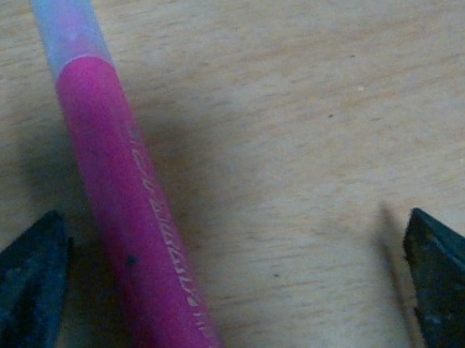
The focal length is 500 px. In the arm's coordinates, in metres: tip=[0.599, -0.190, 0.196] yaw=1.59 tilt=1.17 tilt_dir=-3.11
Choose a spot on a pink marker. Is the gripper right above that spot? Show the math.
Pink marker: at (134, 219)
Going straight down, the gripper lands at: (227, 248)
Error right in the picture: about -0.020 m
Error up in the picture: about -0.001 m
Picture right, in the arm's axes = (cos(yaw), sin(yaw)) = (cos(1.59), sin(1.59)) = (-0.019, 1.000)
Picture up, in the arm's axes = (-sin(yaw), cos(yaw)) = (-1.000, -0.019)
Move = error right * picture right + error up * picture up = -0.020 * (-0.019, 1.000) + (-0.001) * (-1.000, -0.019) = (0.001, -0.020) m
New position = tip + move = (0.599, -0.190) + (0.001, -0.020) = (0.600, -0.210) m
Length of the move = sqrt(0.001^2 + (-0.020)^2) = 0.02002 m
Lined up (within 0.02 m)? 0.02002 >= 0.02, so no
